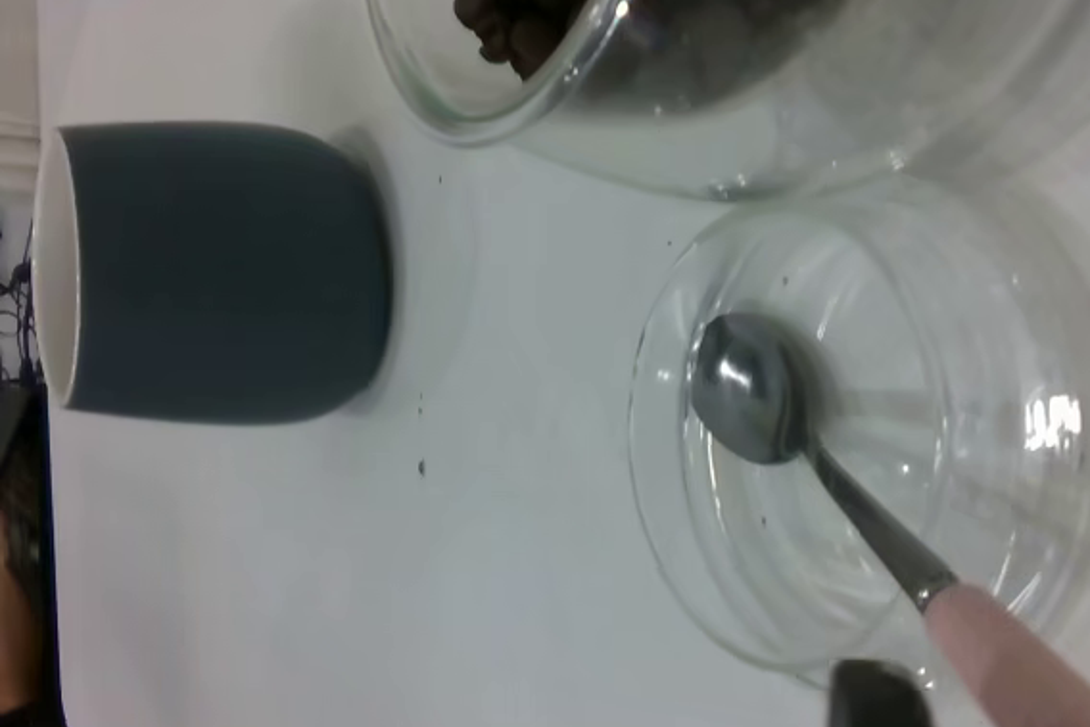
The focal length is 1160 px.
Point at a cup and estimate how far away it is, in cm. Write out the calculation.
Location: (215, 281)
Opposite edges: (212, 123), (212, 422)
Apparent span = 422 - 123 = 299 px
Physical span ≈ 8.9 cm
Distance = focal length * physical span / apparent span = 1160 * 8.9 / 299 = 34.5 cm
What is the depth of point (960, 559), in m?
0.190
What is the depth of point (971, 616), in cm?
13.3
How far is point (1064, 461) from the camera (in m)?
0.173
